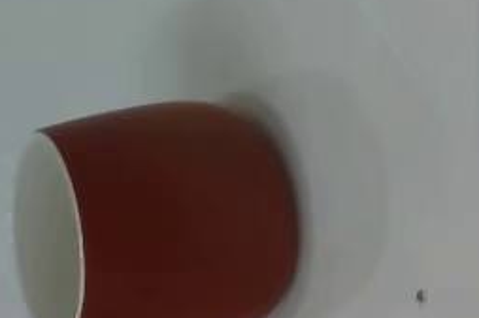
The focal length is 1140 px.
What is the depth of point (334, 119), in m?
0.392
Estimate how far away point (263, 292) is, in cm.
41.0
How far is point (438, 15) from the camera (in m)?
0.342
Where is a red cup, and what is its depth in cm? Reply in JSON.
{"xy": [157, 209], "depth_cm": 38.7}
